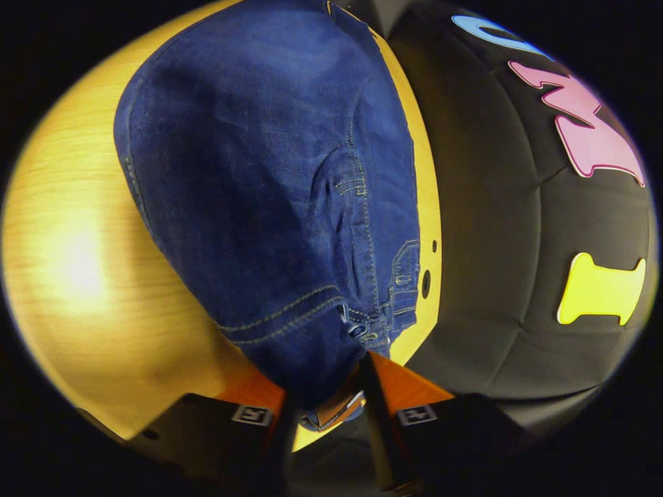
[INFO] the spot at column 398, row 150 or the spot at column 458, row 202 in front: the spot at column 398, row 150
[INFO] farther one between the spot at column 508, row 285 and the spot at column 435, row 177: the spot at column 435, row 177
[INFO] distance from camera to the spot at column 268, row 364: 9.3cm
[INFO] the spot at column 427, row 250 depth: 37.7cm
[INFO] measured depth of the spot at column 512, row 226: 32.3cm
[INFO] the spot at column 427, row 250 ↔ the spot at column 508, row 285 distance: 20.8cm
